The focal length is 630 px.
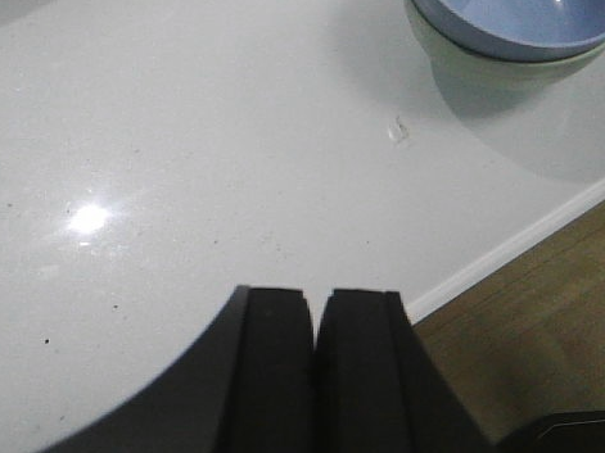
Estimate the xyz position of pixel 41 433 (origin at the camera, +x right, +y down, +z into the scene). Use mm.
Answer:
(-128, 101, 321)

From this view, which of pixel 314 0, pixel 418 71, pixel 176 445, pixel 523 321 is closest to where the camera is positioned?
pixel 176 445

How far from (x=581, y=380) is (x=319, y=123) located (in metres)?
0.879

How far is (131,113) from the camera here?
1.295 feet

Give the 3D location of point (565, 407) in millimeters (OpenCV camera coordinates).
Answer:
(432, 296, 1048)

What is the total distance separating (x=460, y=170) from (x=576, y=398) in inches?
32.93

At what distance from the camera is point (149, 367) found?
0.330 meters

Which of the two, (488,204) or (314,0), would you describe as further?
(314,0)

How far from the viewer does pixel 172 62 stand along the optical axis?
0.410 m

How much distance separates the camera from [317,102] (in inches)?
15.41

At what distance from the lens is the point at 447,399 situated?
3.40 inches

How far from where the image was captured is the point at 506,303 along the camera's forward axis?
112.3 centimetres

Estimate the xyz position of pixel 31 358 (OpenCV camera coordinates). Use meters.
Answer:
(-0.140, 0.068, 0.336)

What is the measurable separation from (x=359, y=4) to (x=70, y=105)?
0.659 feet

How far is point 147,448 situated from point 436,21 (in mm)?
304

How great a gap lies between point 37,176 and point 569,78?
0.331 metres

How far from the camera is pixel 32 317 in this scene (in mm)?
345

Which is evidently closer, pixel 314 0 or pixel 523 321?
pixel 314 0

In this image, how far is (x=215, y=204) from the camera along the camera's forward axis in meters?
0.366

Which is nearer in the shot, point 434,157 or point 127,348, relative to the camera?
point 127,348

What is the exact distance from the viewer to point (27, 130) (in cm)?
39.4

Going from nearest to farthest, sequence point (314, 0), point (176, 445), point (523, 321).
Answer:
point (176, 445), point (314, 0), point (523, 321)
